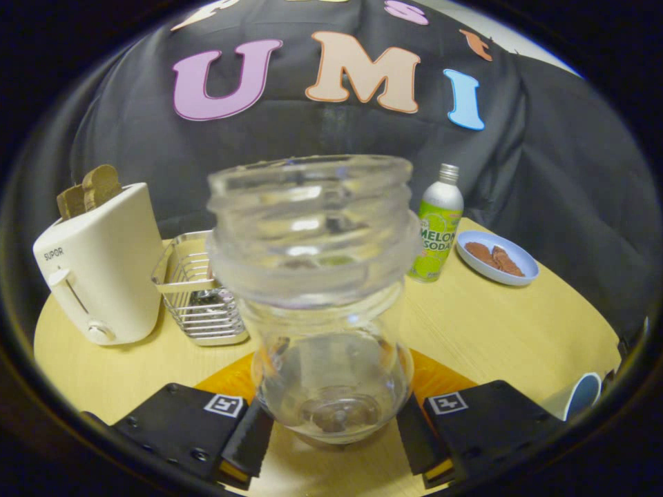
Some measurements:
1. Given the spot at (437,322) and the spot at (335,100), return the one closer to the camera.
spot at (437,322)
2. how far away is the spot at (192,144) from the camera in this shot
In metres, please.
0.44
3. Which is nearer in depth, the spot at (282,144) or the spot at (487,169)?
spot at (282,144)
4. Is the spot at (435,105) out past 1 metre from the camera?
No.
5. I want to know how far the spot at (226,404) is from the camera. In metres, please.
0.06
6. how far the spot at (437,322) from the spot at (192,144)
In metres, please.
0.68
